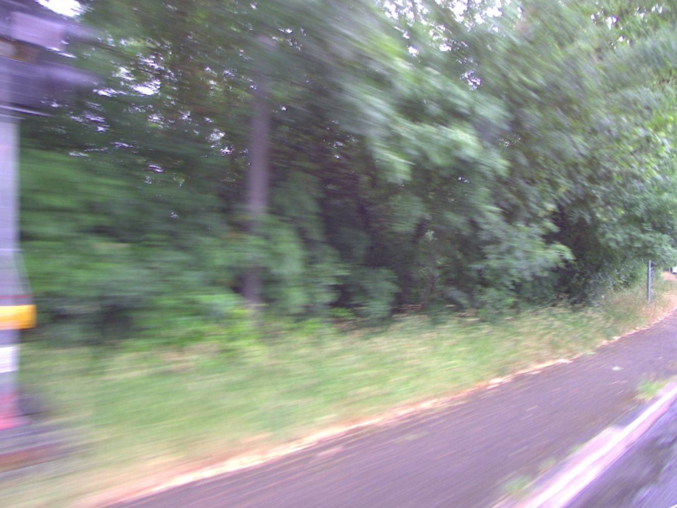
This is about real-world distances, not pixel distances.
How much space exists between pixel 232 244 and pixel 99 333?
66.1 inches

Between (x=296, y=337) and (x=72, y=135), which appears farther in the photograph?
(x=296, y=337)

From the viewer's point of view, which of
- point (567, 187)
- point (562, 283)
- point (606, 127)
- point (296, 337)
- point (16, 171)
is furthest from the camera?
point (562, 283)

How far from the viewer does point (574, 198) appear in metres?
11.4

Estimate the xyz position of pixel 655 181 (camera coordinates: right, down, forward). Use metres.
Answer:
(6.78, -1.50, 11.74)

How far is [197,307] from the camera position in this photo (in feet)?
16.5

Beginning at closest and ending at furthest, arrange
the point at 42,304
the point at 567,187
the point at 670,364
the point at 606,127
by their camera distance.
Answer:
1. the point at 42,304
2. the point at 670,364
3. the point at 606,127
4. the point at 567,187

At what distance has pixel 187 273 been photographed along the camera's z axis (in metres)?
5.40

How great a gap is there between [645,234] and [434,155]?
658cm

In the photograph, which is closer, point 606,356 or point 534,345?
point 534,345

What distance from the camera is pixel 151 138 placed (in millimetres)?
5472

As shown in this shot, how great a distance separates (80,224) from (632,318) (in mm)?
12354

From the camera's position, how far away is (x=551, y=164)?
9.74m

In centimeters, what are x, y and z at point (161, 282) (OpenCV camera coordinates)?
(-183, 29, 501)

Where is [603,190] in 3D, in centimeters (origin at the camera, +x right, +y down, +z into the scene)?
(548, -127, 1119)

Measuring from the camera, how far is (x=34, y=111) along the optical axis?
9.59 ft

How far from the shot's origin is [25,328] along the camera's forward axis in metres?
4.49

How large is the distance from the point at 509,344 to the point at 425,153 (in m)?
2.78

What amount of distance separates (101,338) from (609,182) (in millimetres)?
10900

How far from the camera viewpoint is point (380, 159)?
576 cm

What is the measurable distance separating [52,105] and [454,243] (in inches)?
298

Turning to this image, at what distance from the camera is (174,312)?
490 cm

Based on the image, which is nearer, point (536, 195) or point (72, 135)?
point (72, 135)
